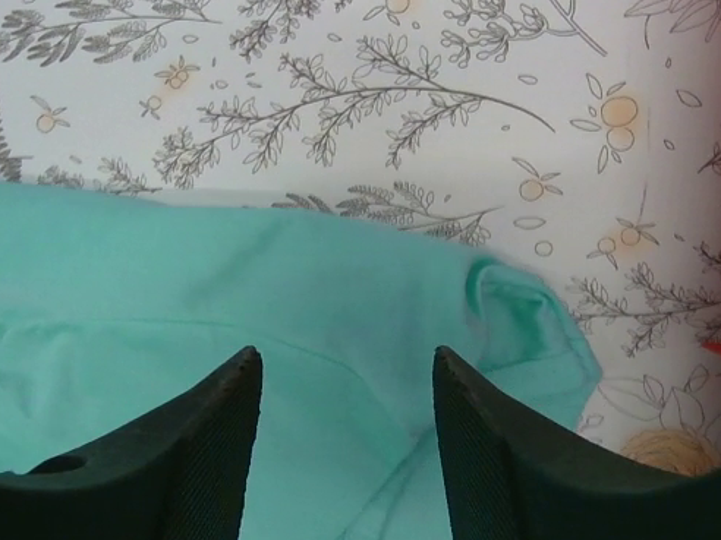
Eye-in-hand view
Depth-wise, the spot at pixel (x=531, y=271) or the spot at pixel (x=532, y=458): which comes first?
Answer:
spot at pixel (x=532, y=458)
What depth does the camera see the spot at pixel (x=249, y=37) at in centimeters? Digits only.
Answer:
23.5
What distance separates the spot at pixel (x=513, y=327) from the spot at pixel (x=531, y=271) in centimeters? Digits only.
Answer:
2.2
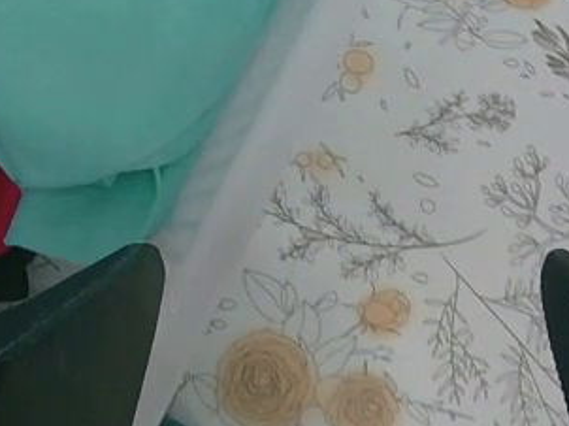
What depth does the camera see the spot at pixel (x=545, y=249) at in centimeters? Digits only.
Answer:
31.2
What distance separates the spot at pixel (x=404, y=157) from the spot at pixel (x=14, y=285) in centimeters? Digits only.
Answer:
16.1
